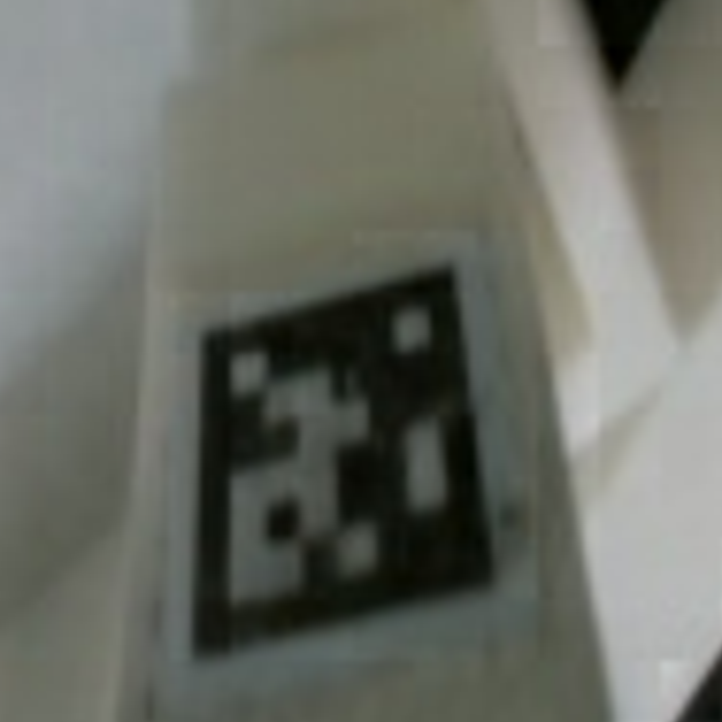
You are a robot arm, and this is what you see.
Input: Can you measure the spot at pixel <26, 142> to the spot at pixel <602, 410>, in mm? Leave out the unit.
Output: 75
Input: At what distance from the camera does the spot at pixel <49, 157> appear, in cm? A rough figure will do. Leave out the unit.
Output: 16
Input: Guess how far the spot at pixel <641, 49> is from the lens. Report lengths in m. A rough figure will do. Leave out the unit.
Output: 0.15
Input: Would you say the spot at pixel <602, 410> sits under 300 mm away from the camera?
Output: yes
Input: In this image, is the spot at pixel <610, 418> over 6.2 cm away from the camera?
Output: yes
